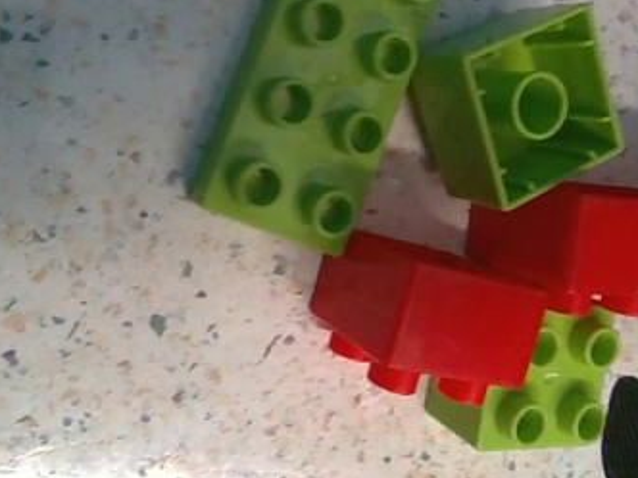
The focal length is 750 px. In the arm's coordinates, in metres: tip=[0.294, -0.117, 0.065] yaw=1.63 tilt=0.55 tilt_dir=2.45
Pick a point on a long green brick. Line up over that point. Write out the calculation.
Long green brick: at (321, 71)
Where the gripper would land: (143, 303)
Error right in the picture ≈ 0.033 m
Error up in the picture ≈ 0.044 m
Picture right, in the arm's axes = (cos(yaw), sin(yaw)) = (cos(1.63), sin(1.63)) = (-0.059, 0.998)
Picture up, in the arm's axes = (-sin(yaw), cos(yaw)) = (-0.998, -0.059)
Move = error right * picture right + error up * picture up = 0.033 * (-0.059, 0.998) + 0.044 * (-0.998, -0.059) = (-0.046, 0.030) m
New position = tip + move = (0.294, -0.117) + (-0.046, 0.030) = (0.248, -0.087) m
Length of the move = sqrt((-0.046)^2 + 0.030^2) = 0.055 m
Lined up to begin with (within 0.02 m)? 0.055 >= 0.02, so no
